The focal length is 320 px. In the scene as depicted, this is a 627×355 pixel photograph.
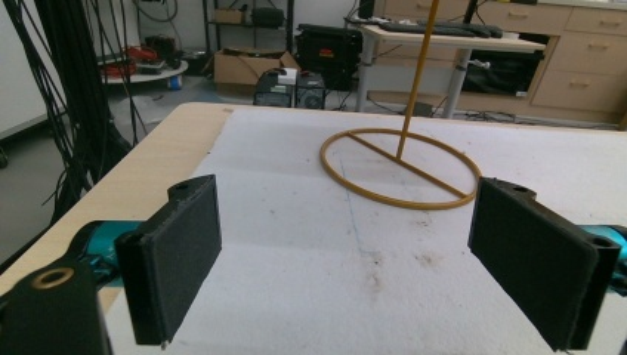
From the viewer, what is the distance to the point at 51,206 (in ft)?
4.358

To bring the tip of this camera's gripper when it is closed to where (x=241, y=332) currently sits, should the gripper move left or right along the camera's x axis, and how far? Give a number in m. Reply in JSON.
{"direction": "left", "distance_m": 0.045}

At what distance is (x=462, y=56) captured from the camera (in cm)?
183.1

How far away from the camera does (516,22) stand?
230.4cm

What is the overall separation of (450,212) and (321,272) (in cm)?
12.9

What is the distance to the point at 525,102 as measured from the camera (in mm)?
2591

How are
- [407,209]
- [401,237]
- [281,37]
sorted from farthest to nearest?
[281,37] > [407,209] > [401,237]

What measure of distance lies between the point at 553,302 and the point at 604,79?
331.5 centimetres

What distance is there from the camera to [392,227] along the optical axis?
0.240 metres

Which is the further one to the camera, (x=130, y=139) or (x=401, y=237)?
(x=130, y=139)

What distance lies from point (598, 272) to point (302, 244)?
0.552 feet

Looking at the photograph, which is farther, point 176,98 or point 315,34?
point 315,34

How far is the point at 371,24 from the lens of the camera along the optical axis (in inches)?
60.60

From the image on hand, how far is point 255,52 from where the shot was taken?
8.658 feet

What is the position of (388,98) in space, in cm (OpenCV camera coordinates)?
(60.2, -64.1, 259.4)

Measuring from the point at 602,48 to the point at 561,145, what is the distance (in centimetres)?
280.5

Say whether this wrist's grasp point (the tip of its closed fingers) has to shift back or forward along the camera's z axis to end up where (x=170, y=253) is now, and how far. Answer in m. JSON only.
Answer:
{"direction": "back", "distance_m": 0.043}

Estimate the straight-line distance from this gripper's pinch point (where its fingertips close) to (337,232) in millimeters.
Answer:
120

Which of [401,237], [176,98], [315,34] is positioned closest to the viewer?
[401,237]

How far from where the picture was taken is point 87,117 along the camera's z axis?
103.6 cm

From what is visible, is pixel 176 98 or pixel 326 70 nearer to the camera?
pixel 176 98

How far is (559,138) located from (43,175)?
1962 mm

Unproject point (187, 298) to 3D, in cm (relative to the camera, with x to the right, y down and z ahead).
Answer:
(-3.1, 3.0, 7.9)

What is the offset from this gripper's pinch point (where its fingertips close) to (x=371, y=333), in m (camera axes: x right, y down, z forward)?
(0.020, 0.072, 0.049)

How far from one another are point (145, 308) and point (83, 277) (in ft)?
0.045

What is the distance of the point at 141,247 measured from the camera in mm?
62

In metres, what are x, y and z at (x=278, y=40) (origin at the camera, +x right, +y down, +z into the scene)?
(-0.325, -1.274, 2.979)
